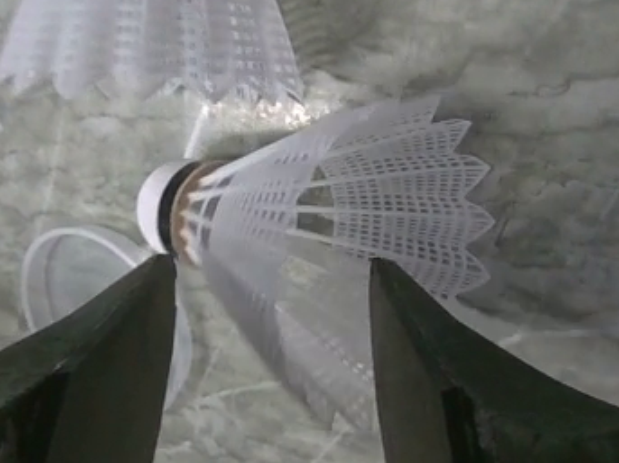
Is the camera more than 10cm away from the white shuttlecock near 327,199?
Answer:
yes
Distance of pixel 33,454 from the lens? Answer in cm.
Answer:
~7.3cm
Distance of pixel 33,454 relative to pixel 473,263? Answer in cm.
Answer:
~10.7cm
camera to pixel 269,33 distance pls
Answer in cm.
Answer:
~13.3cm
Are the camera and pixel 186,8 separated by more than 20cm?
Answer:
no
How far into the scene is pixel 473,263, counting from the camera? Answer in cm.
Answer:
~15.7cm
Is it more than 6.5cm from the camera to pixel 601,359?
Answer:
yes
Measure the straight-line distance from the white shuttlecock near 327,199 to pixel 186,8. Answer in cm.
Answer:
~5.3cm
